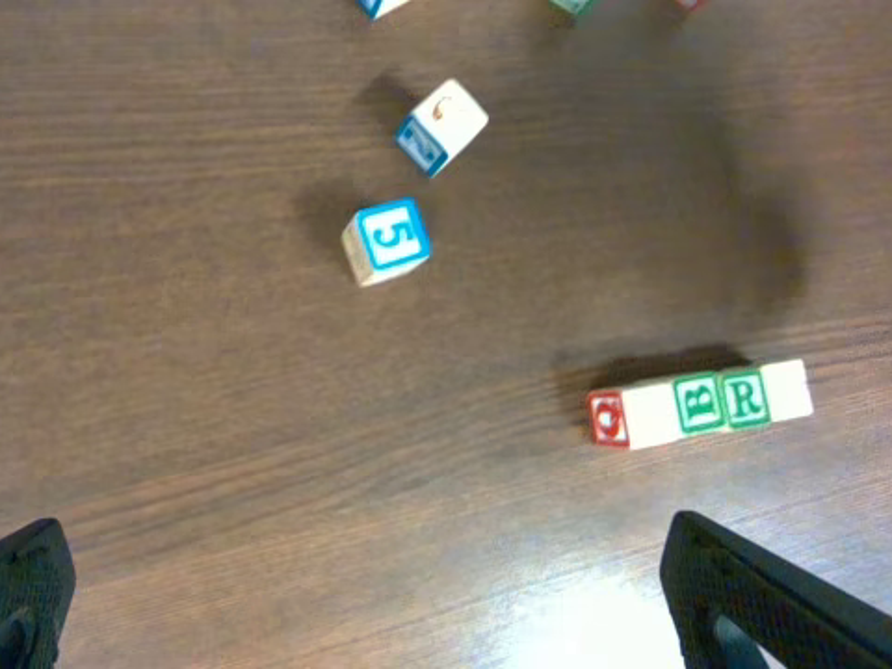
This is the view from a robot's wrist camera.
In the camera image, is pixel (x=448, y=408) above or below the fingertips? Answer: Above
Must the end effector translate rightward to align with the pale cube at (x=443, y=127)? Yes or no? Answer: Yes
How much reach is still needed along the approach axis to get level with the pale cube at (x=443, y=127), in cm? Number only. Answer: 24.3
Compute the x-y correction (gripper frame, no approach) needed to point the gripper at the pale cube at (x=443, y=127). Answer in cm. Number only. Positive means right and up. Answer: 3.6, 3.3
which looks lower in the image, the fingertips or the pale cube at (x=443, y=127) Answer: The fingertips
